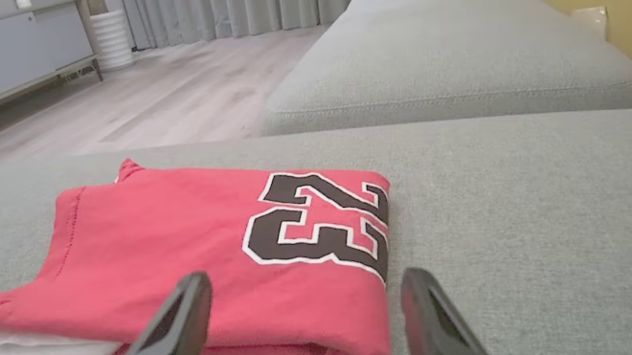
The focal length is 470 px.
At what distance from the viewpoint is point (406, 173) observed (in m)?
0.337

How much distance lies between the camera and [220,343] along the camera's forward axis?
190 mm

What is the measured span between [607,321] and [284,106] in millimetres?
585

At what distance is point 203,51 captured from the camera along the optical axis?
11.817 ft

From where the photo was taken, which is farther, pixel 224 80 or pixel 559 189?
pixel 224 80

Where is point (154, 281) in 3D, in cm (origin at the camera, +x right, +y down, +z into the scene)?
(-7.7, 5.0, 21.7)

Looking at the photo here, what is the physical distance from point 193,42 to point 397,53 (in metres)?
3.631

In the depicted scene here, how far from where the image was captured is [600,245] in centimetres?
23.8

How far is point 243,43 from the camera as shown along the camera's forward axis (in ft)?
11.964

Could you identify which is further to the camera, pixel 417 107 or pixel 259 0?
pixel 259 0

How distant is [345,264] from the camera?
0.682ft

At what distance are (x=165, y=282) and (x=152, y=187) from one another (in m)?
0.092

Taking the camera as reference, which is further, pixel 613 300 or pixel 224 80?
pixel 224 80

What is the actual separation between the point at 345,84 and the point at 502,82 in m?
0.216

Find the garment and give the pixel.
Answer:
(221,268)

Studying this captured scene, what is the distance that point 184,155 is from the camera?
0.467 m

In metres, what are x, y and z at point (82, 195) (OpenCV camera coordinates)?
(-0.149, 0.011, 0.295)

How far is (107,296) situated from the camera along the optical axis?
21.6 centimetres
